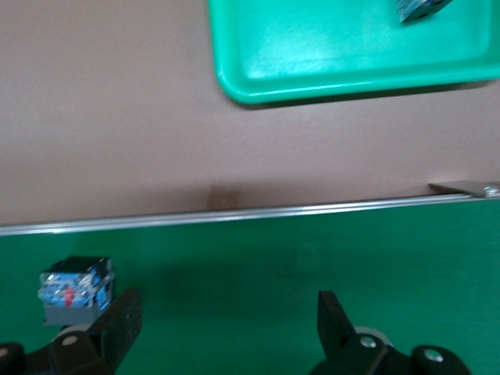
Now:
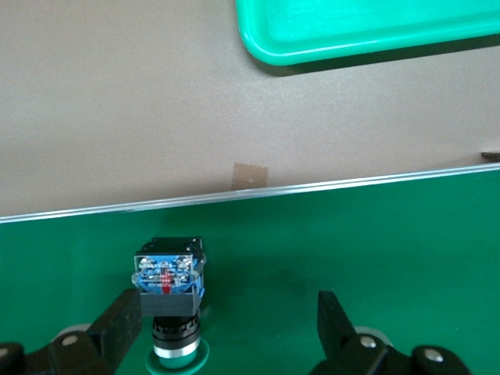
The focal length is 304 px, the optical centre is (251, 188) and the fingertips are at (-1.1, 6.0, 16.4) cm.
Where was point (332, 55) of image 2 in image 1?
[298, 96]
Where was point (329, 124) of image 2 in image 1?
[295, 154]
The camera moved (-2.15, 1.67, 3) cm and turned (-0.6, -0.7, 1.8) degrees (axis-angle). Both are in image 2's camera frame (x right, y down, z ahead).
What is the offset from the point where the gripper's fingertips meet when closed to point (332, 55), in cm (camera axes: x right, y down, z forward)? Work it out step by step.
In image 1: (298, 96)
Lens distortion: small
Corrected for the turn = (298, 96) rotated by (0.6, 0.7, -1.8) degrees = (299, 91)
Parallax in y = 91 - 55 = 36 px
Pixels from centre = 91 - 188 = -97 px
Depth = (focal length * move down - pixels from centre * move ahead) / parallax = (304 * 1.67 - (-97) * 3) / 36 = (507.68 - (-291)) / 36 = 798.68 / 36 = 22.2 cm
Right of the camera ~ 5.9 cm
Down from the camera ~ -9.9 cm
From the fingertips = (right, down, depth) - fingertips = (5.9, -9.9, 22.2) - (-1.1, 6.0, 16.4) = (7.0, -15.9, 5.8) cm
Would closing now pinch that exact spot? no
